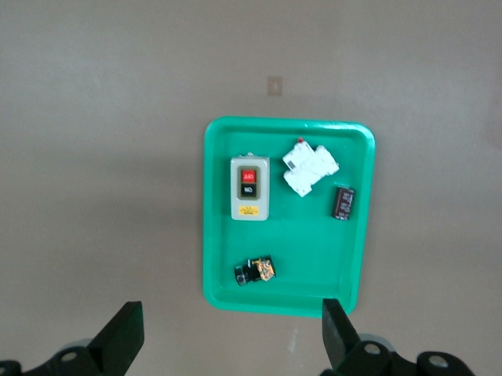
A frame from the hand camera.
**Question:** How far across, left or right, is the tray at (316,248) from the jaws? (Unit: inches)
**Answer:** right by 4.6 in

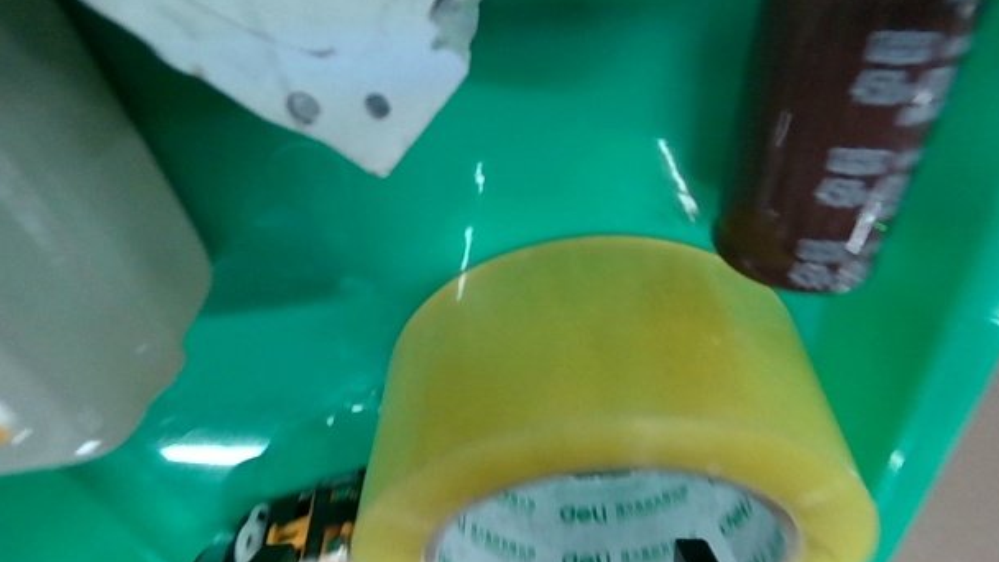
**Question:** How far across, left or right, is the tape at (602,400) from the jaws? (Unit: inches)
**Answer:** right by 0.9 in

